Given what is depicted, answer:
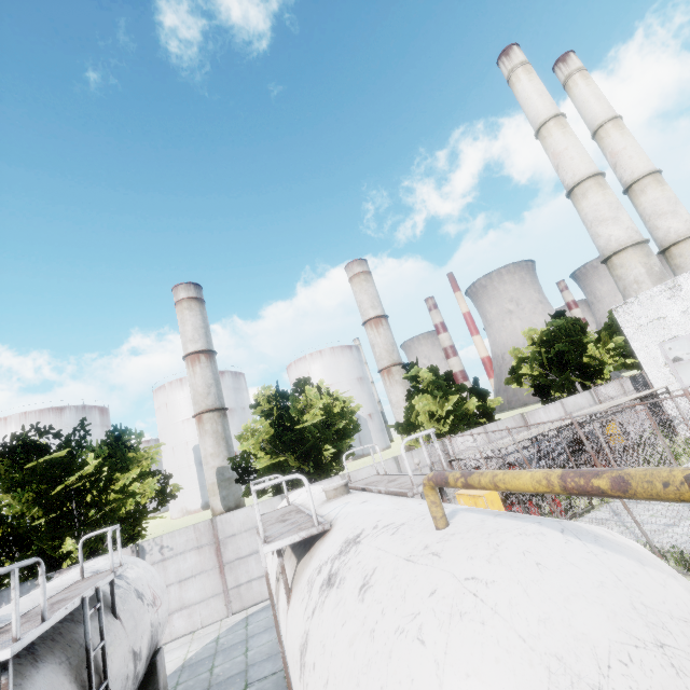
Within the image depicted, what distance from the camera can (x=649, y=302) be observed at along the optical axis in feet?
60.9

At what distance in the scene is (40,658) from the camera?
4.68 m

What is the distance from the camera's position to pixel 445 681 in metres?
1.86

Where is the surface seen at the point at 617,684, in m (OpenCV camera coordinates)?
(1.34, 1.67, 1.69)

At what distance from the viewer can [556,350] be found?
85.4 feet

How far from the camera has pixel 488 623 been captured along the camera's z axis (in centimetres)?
198

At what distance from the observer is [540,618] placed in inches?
76.4

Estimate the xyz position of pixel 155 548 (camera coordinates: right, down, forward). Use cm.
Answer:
(-775, 833, 1413)

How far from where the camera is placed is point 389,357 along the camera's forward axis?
230 feet

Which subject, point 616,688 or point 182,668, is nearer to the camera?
point 616,688

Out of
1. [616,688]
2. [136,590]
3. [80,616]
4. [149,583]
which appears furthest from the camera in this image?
[149,583]

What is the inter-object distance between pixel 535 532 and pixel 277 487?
60.3 feet

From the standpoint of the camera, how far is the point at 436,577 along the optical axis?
2.36 meters

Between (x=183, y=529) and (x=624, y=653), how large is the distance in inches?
649

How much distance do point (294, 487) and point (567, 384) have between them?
21.0 meters

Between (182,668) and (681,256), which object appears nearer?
(182,668)

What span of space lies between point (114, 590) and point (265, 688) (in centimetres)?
487

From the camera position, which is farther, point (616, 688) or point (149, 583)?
point (149, 583)

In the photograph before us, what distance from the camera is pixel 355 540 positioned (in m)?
3.93

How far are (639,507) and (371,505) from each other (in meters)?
12.8

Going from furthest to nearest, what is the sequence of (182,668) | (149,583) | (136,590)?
1. (182,668)
2. (149,583)
3. (136,590)

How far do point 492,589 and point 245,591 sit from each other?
15.7m

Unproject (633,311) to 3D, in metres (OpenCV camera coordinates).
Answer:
(16.18, -1.91, 19.36)
